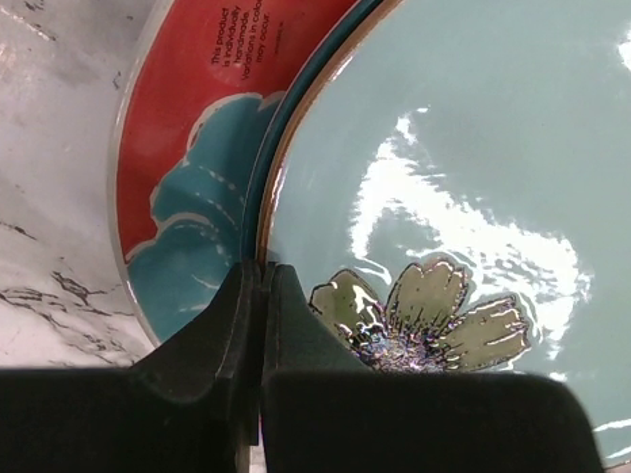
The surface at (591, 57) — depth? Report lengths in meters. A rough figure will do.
0.15m.

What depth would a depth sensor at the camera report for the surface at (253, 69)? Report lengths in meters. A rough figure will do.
0.14m.

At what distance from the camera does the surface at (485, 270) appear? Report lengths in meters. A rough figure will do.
0.18m.

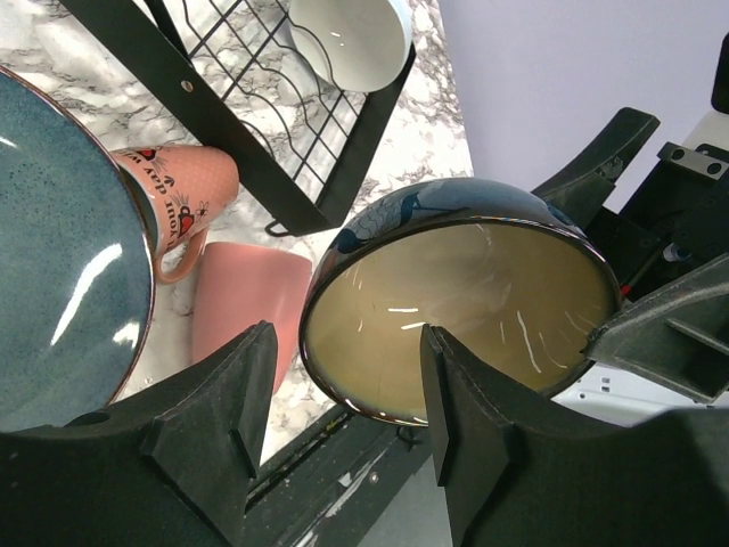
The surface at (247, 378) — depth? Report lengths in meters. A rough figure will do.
0.11m.

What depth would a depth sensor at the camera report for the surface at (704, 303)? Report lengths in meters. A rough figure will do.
0.17m.

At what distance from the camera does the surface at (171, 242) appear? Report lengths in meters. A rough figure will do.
0.28m.

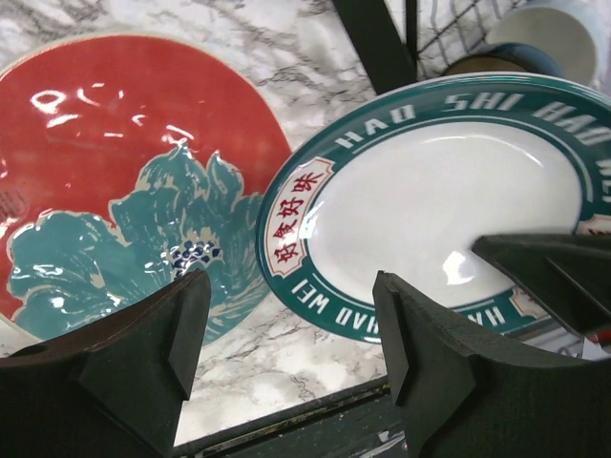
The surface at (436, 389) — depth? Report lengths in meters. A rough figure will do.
0.09m.

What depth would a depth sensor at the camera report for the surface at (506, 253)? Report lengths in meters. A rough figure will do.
0.22m.

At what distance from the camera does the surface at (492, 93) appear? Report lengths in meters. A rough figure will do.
0.15m.

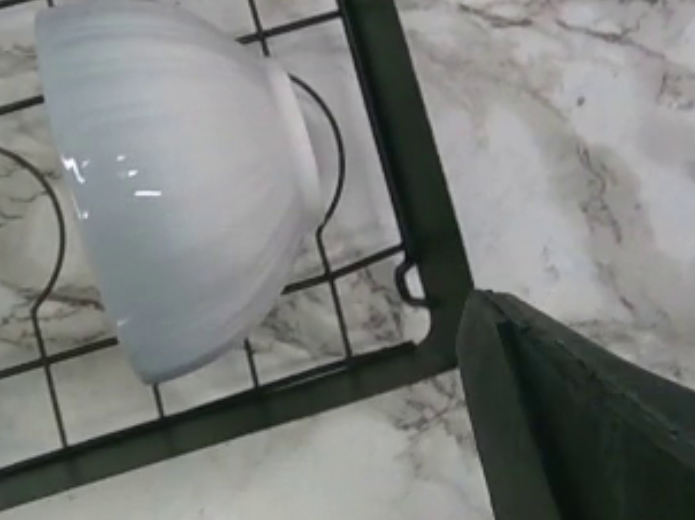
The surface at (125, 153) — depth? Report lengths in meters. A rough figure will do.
0.22m.

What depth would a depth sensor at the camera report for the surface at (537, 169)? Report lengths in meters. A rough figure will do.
0.37m.

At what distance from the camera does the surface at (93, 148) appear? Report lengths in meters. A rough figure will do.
0.22m.

